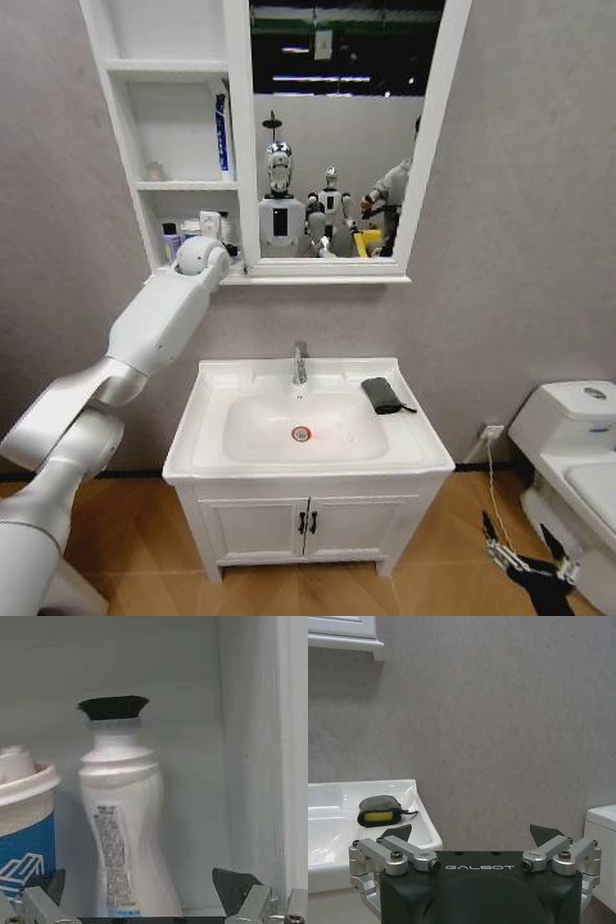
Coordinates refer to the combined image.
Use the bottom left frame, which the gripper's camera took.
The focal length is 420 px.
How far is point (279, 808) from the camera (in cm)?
16.6
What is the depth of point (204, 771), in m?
0.265
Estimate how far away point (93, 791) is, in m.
0.208
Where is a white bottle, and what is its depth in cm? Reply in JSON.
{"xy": [124, 817], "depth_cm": 20.6}
